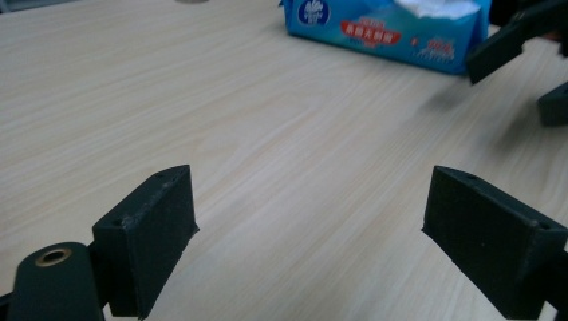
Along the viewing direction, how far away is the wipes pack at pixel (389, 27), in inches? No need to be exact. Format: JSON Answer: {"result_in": 11}
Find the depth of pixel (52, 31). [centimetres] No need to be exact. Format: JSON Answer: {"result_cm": 31}
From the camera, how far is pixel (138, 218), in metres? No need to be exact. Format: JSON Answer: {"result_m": 0.07}
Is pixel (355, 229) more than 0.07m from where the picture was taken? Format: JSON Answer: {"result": true}
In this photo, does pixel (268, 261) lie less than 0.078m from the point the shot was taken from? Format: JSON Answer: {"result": false}
